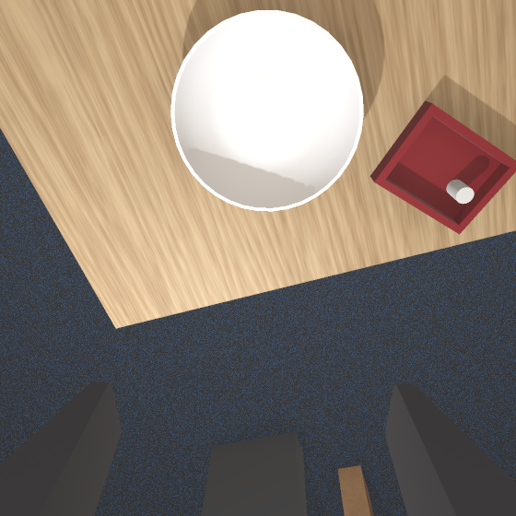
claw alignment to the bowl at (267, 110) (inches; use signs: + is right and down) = (0.3, -1.1)
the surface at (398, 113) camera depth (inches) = 14.0
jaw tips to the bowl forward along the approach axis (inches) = 12.0
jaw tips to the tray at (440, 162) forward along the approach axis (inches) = 11.9
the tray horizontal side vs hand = right
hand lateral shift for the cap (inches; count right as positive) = 6.9
